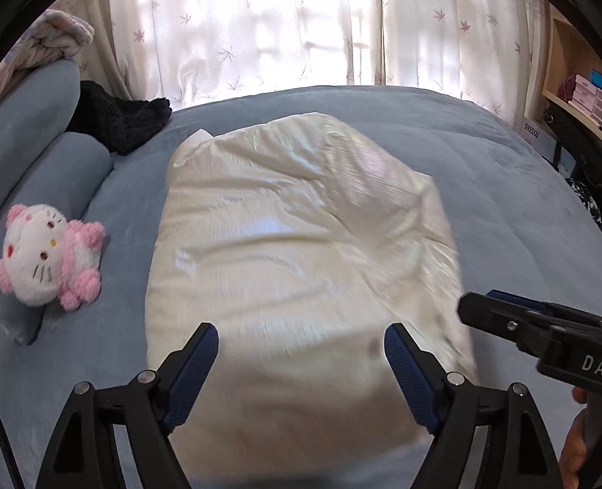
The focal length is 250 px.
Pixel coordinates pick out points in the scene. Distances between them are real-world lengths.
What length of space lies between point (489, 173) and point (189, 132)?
83.4 cm

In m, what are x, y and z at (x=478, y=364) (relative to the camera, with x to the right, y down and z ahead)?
(0.218, 0.142, 0.224)

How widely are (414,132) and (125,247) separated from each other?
733 mm

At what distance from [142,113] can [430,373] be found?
987 mm

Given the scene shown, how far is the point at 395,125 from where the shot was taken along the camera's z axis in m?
0.61

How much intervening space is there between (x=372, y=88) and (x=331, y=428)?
1.10 metres

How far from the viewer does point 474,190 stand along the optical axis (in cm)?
43.4

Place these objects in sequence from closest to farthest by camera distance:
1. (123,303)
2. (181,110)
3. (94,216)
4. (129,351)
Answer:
(129,351), (123,303), (94,216), (181,110)

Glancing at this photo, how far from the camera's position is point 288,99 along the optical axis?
0.79m

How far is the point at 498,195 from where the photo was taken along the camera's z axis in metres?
0.43

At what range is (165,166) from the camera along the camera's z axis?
53.4 centimetres

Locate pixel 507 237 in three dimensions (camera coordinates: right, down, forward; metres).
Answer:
(0.387, -0.021, 0.353)

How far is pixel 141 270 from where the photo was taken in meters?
0.34

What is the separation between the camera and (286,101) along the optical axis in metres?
0.77

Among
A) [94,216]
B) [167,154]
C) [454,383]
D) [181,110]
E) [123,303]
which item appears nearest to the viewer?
[454,383]

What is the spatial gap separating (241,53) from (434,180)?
33.42 inches

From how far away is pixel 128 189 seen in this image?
493mm

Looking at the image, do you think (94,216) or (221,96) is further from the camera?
(221,96)

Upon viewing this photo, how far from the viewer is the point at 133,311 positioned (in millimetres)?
299

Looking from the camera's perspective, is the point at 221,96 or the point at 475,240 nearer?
the point at 475,240

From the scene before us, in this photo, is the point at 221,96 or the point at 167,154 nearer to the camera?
the point at 167,154

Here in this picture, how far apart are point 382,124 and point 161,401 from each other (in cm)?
73.0

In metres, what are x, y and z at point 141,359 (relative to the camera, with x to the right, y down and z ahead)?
(-0.210, 0.147, 0.255)
